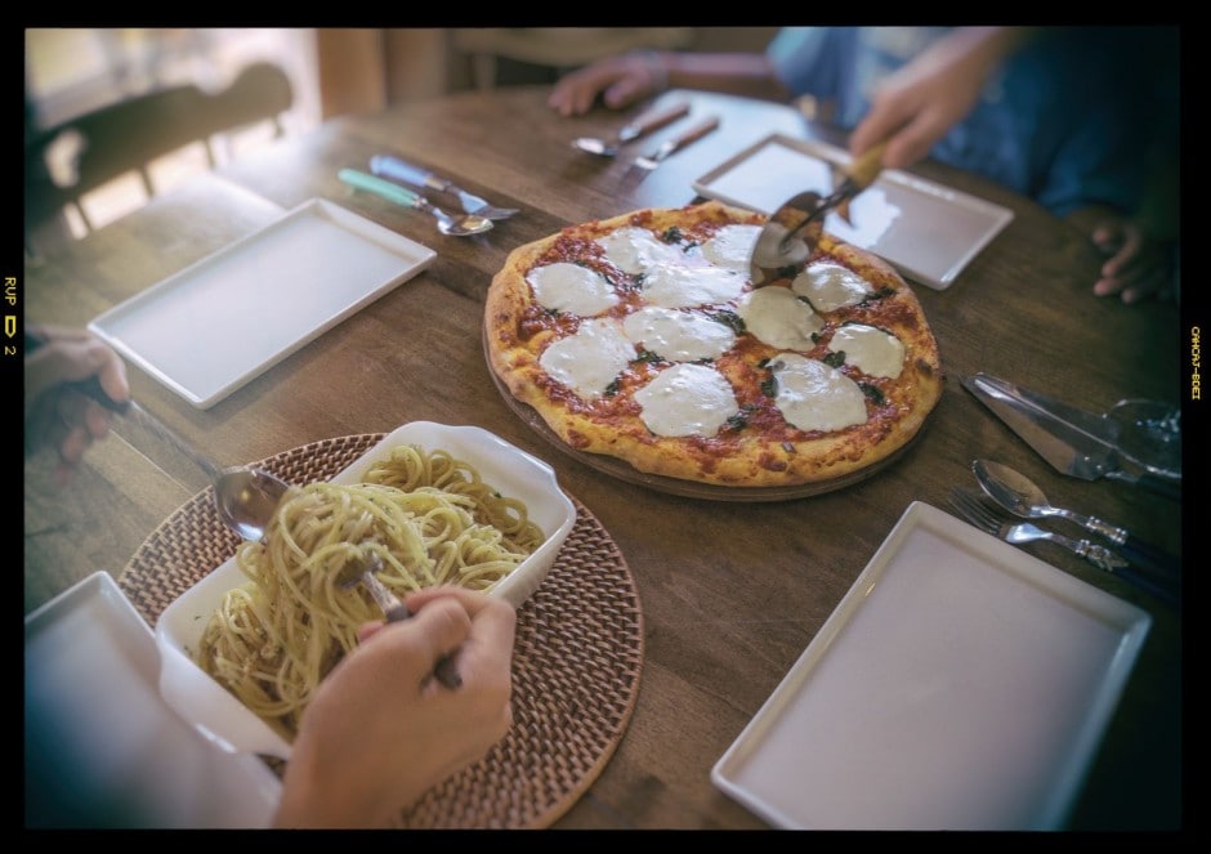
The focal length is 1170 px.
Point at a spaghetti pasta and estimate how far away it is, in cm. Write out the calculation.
Location: (331, 554)
Edge pixels: (205, 670), (488, 484)
Size in the image = sqrt((488 - 205)^2 + (670 - 484)^2) = 339 px
Physical size ≈ 21.4 cm
Depth = focal length * physical size / size in the image = 1170 * 21.4 / 339 = 73.9 cm
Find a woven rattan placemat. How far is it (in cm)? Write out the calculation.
Location: (548, 653)
Edge pixels: (173, 514), (625, 723)
Size in the image = sqrt((625 - 173)^2 + (723 - 514)^2) = 498 px
Physical size ≈ 32.2 cm
Depth = focal length * physical size / size in the image = 1170 * 32.2 / 498 = 75.7 cm
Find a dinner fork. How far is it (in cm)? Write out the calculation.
Location: (1036, 532)
Edge pixels: (951, 499), (1175, 591)
Size in the image = sqrt((1175 - 951)^2 + (591 - 499)^2) = 242 px
Physical size ≈ 17.4 cm
Depth = focal length * physical size / size in the image = 1170 * 17.4 / 242 = 84.1 cm
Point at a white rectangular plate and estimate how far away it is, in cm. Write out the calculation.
Location: (939, 692)
Edge pixels: (727, 792), (1129, 603)
Size in the image = sqrt((1129 - 727)^2 + (792 - 603)^2) = 444 px
Physical size ≈ 28.6 cm
Depth = focal length * physical size / size in the image = 1170 * 28.6 / 444 = 75.4 cm
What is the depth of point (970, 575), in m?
0.819
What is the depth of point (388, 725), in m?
0.651
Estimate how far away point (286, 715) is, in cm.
70.1
